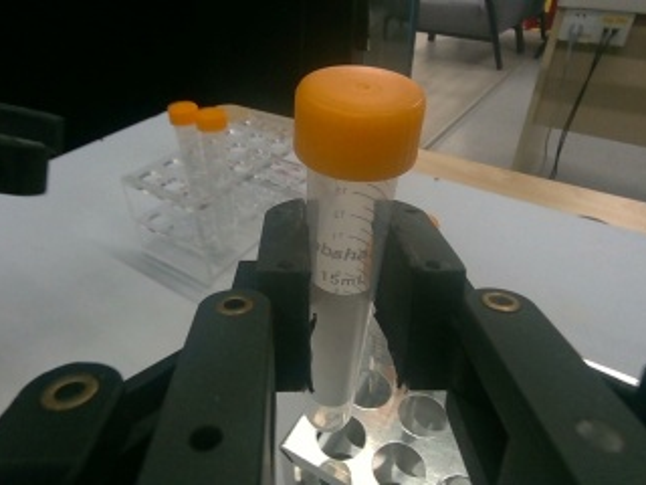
The spot at pixel column 124, row 354 lies at roughly 28.2 cm from the camera.
The spot at pixel column 584, row 255 lies at roughly 36.6 cm from the camera.
The spot at pixel column 132, row 87 lies at roughly 93.6 cm from the camera.
The spot at pixel column 354, row 102 lies at roughly 6.2 cm from the camera.
The spot at pixel column 138, row 300 lies at roughly 32.3 cm from the camera.
